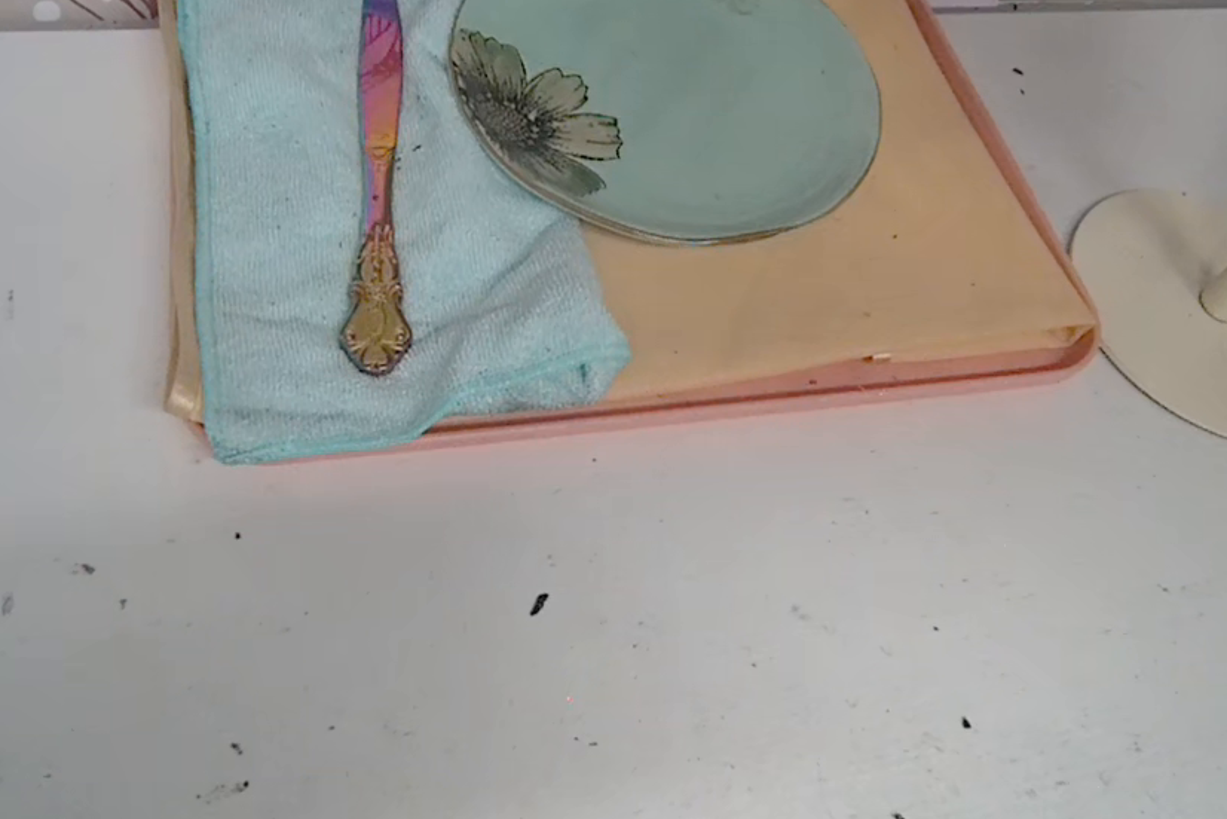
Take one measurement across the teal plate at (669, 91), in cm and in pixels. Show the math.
True size ≈ 19.6 cm
Edges: (452, 45), (880, 131)
Size in pixels = √((880 - 452)² + (131 - 45)²) = 437 px
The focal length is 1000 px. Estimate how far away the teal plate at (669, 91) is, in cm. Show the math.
Depth = focal length × true size / size in pixels = 1000 × 19.6 / 437 = 44.9 cm
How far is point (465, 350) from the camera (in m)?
0.357
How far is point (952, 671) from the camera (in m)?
0.354
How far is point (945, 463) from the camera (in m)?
0.400
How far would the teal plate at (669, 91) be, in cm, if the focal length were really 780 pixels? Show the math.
Depth = focal length × true size / size in pixels = 780 × 19.6 / 437 = 35.0 cm
